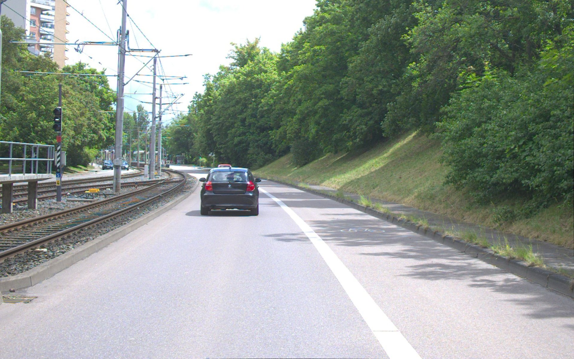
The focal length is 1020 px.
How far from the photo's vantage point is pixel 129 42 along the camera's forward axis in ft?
171

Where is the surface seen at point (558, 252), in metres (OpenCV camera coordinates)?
(4.32, 1.21, 16.19)

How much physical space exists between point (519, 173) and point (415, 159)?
96.1 feet

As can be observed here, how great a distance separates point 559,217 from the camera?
19340 millimetres

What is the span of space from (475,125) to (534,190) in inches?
143

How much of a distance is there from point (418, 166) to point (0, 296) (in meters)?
35.1

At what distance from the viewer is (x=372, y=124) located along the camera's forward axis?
71225 mm

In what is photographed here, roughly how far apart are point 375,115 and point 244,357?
212 ft

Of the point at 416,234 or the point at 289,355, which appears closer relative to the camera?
the point at 289,355

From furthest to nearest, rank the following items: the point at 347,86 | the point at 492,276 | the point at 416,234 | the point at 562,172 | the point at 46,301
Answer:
the point at 347,86 > the point at 416,234 > the point at 562,172 > the point at 492,276 > the point at 46,301

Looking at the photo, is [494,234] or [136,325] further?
[494,234]

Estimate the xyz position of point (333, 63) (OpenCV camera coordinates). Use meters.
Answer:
(3.77, -8.66, 79.77)

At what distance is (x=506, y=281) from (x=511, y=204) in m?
10.2

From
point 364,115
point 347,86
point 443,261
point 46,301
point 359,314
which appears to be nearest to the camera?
point 359,314

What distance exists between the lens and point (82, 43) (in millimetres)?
52247

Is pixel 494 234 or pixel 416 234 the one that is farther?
pixel 416 234

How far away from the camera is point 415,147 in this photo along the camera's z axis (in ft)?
197

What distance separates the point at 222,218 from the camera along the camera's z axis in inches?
1110

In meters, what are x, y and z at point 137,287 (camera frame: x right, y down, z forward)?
(-1.82, 1.37, 12.60)

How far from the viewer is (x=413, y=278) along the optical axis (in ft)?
45.3

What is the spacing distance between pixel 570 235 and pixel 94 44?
3828 cm

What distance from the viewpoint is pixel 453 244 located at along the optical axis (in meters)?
19.6

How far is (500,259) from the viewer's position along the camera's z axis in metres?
15.6
